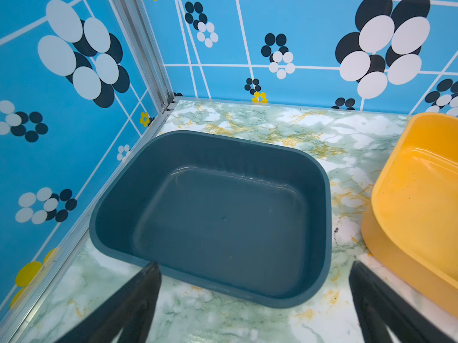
Given the gripper's current pointing direction, how far ahead of the fingertips is the dark teal plastic tub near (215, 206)?
15.8 cm
how far is the dark teal plastic tub off the gripper centerline, left or right?
5.0 cm left
